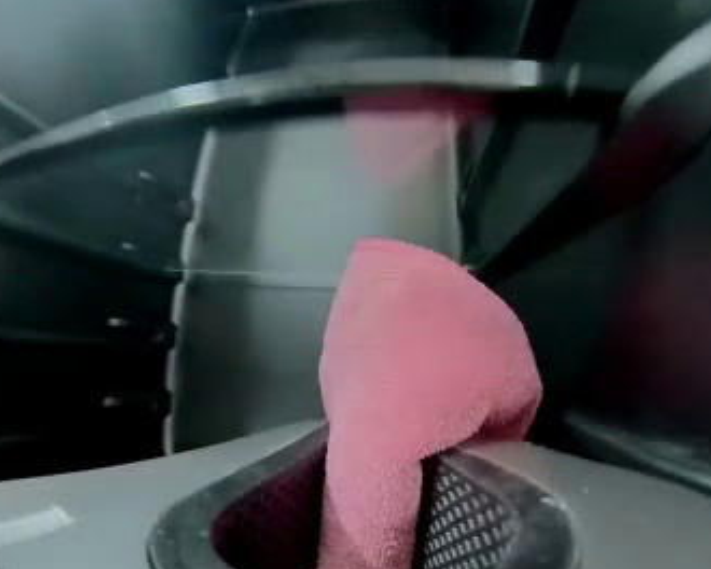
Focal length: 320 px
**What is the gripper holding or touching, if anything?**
A pink cloth.

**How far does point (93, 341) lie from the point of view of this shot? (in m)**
0.238 m.

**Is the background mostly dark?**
Yes, mostly dark.

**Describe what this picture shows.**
A pink cloth sticks up from a dark-rimmed opening in a grey surface, with a curved, see-through edge and dark, blurry surroundings behind it.

